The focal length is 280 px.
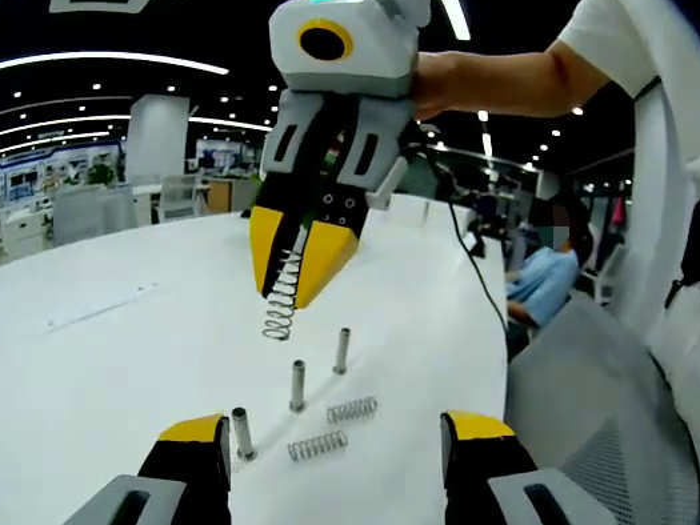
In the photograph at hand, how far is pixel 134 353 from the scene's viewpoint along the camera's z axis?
272 mm

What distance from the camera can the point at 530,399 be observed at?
283 millimetres

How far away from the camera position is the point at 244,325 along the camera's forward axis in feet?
1.283

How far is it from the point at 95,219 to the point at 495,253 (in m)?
1.959

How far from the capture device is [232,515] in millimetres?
132

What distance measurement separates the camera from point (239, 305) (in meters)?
0.444

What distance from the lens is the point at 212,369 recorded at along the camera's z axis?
11.28 inches

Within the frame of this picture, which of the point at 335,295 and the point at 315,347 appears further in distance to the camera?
the point at 335,295

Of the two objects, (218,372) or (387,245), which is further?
(387,245)

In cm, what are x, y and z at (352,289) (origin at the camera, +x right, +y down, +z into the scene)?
(0.6, 5.6, 57.7)

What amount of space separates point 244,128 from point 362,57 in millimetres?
6624

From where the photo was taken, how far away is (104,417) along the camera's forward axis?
0.168 meters

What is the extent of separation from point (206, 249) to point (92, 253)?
0.374 m

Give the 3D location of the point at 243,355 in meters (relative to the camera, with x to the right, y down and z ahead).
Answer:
(-0.134, 0.116, 0.325)

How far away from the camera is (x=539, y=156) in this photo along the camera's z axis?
473.6 centimetres

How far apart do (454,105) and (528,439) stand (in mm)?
351

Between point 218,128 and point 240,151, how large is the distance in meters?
0.780

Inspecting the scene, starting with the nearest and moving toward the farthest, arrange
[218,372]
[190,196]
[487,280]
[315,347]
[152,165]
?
[218,372], [315,347], [487,280], [190,196], [152,165]

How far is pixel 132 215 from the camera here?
108.8 centimetres

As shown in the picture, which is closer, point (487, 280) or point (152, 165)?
point (487, 280)

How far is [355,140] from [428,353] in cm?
33.3

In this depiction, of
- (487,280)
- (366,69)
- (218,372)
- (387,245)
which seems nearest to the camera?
(366,69)

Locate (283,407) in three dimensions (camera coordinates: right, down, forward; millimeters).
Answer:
(-67, 148, 256)
